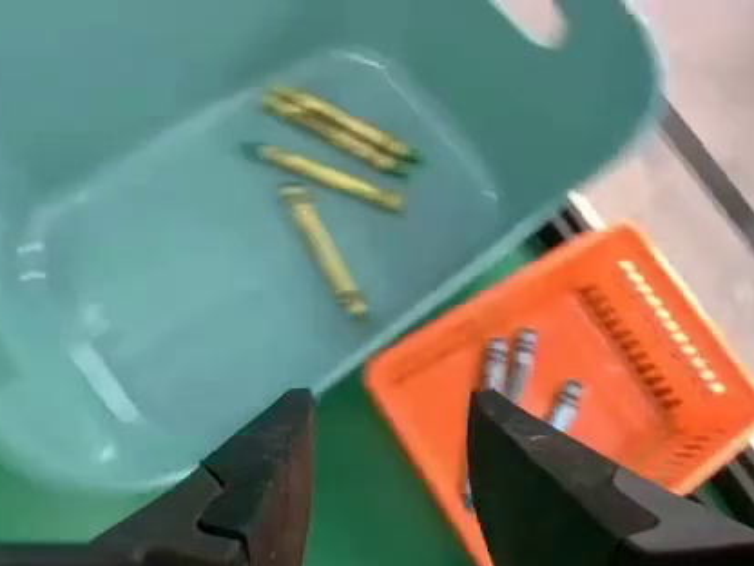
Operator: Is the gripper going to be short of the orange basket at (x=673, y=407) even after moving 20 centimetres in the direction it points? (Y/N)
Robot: N
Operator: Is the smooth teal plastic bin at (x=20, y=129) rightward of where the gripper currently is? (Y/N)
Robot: N
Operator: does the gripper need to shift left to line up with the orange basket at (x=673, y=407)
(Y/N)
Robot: N
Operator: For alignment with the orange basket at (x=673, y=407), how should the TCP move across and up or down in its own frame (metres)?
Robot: The in-plane displacement from the gripper axis to the orange basket at (x=673, y=407) amounts to 0.155 metres right and 0.090 metres down.
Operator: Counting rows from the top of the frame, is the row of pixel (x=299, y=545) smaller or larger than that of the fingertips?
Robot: The row number is larger for pixel (x=299, y=545).
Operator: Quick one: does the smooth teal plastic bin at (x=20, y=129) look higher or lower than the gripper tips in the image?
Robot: The smooth teal plastic bin at (x=20, y=129) is higher in the image.
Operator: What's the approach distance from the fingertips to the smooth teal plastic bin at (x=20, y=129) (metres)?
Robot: The smooth teal plastic bin at (x=20, y=129) is 0.171 metres ahead.
